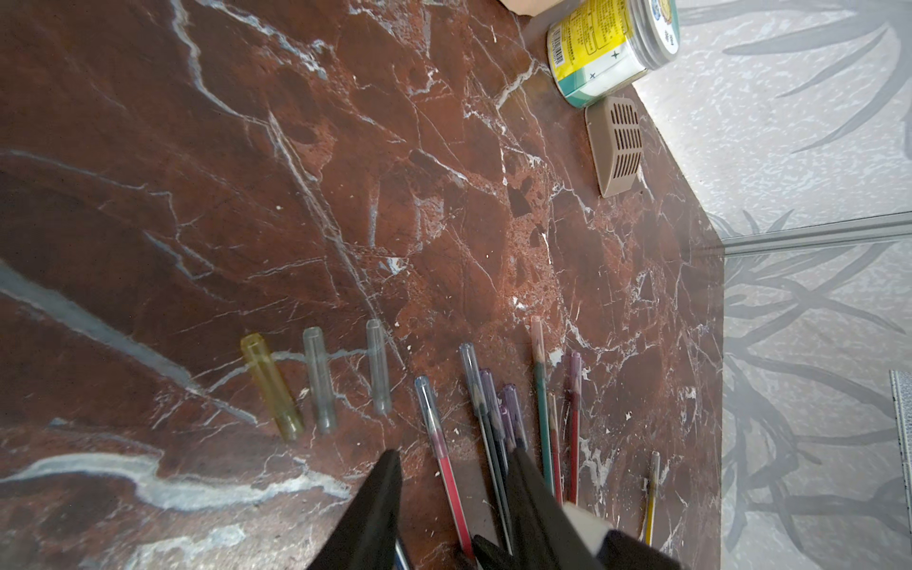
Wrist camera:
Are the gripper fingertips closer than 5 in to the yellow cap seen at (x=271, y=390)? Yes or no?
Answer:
Yes.
